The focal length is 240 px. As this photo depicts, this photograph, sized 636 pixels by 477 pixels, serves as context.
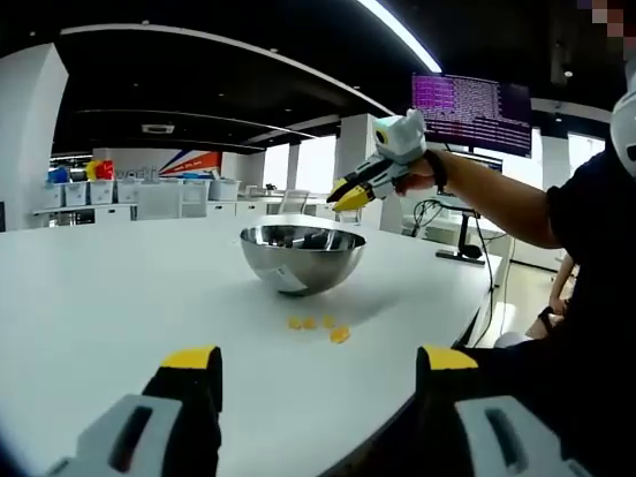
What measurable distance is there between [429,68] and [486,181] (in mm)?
2846

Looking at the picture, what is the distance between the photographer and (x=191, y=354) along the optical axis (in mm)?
90

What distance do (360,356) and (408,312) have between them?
134 millimetres

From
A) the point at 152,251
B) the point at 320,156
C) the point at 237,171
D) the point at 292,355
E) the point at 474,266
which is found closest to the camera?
the point at 292,355

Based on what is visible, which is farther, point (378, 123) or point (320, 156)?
point (320, 156)

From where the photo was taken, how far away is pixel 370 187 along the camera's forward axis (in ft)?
1.199

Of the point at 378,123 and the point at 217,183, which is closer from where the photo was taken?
the point at 378,123

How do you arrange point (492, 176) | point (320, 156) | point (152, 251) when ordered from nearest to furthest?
point (492, 176) → point (152, 251) → point (320, 156)

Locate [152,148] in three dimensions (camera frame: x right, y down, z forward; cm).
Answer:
(-487.0, -262.4, 558.0)

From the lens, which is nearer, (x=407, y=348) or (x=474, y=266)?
(x=407, y=348)

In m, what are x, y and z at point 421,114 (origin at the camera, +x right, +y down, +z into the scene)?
(0.158, -0.190, 0.315)

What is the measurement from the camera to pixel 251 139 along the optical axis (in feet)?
19.123

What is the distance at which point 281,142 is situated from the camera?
224.35 inches

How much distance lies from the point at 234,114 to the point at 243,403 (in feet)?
19.098

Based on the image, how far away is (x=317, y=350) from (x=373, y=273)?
11.51 inches

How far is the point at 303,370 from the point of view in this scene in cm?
20.5

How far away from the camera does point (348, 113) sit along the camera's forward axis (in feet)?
15.463

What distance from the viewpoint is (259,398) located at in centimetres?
16.3

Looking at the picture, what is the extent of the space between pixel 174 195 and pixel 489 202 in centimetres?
162.4

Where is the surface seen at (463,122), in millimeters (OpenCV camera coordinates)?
(659, -520, 865)

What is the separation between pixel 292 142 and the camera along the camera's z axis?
561.9 centimetres

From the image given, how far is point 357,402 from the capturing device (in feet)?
0.543

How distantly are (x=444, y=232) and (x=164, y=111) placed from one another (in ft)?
18.590
